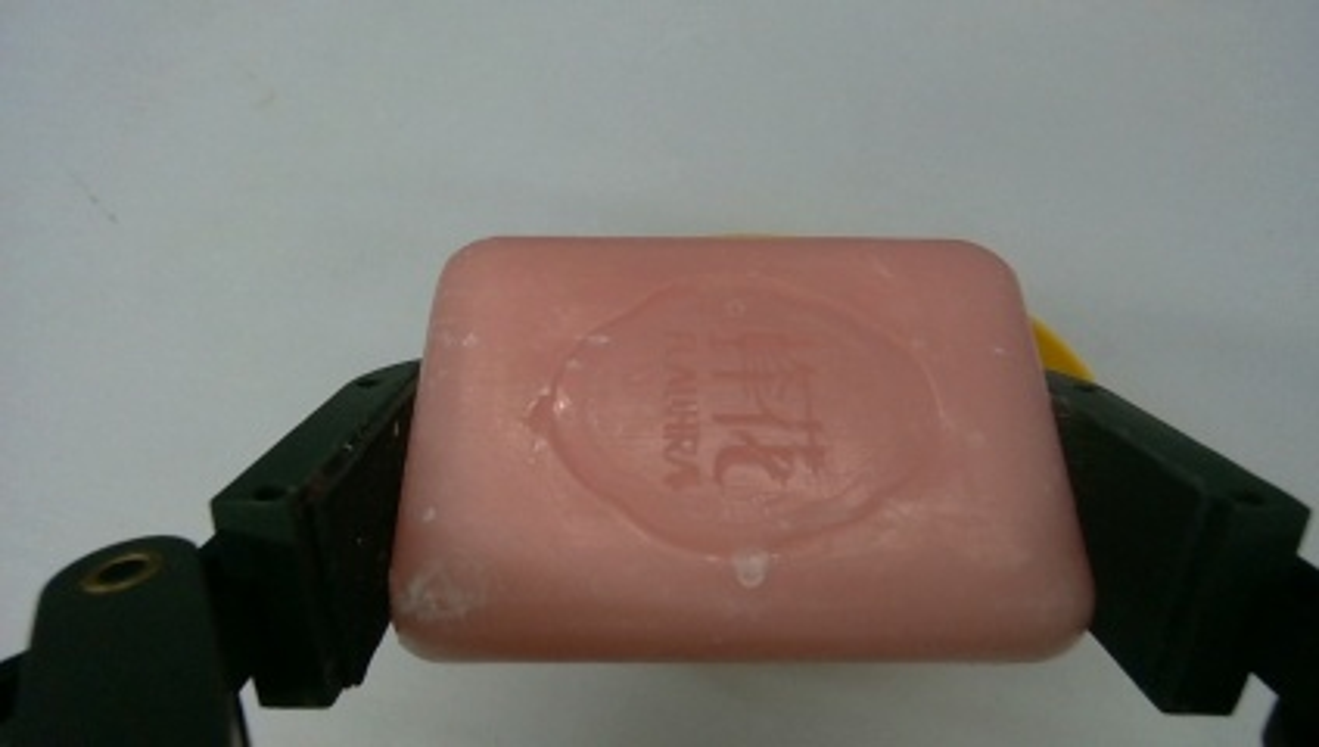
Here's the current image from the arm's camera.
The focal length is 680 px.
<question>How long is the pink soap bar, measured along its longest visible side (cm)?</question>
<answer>7.6</answer>
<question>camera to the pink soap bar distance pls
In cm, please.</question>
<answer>7.5</answer>
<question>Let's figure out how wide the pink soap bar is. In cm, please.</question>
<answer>5.1</answer>
